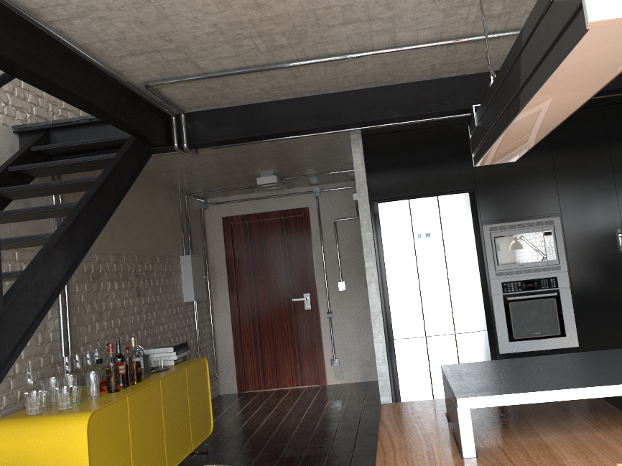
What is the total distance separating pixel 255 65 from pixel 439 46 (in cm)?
95

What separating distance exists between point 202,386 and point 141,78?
295 cm

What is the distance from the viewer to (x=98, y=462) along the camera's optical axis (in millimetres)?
3500

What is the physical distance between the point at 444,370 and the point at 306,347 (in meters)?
5.52

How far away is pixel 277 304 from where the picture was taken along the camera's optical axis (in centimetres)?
810

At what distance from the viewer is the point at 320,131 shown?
157 inches

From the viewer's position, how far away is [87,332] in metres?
4.89

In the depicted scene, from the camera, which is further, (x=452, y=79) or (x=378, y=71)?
(x=452, y=79)

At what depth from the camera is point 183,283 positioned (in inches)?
280

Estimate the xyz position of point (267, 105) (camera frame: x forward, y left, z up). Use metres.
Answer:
(3.98, 0.27, 0.80)

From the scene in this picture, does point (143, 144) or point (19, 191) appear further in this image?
point (143, 144)

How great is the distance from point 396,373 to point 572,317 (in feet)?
4.91

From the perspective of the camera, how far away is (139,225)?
607cm

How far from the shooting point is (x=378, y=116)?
3.89m

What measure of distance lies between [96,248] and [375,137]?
240cm

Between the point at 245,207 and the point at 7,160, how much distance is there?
4538mm

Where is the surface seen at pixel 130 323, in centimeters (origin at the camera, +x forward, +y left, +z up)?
(565, 158, -79)

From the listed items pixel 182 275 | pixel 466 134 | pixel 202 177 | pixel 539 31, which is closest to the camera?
pixel 539 31

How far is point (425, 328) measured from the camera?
4911mm

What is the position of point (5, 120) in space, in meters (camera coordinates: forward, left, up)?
(4.06, 1.95, 0.72)

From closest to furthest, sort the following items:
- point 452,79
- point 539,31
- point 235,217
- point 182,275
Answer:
point 539,31, point 452,79, point 182,275, point 235,217

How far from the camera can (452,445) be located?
2227 mm

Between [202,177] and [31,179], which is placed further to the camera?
[202,177]
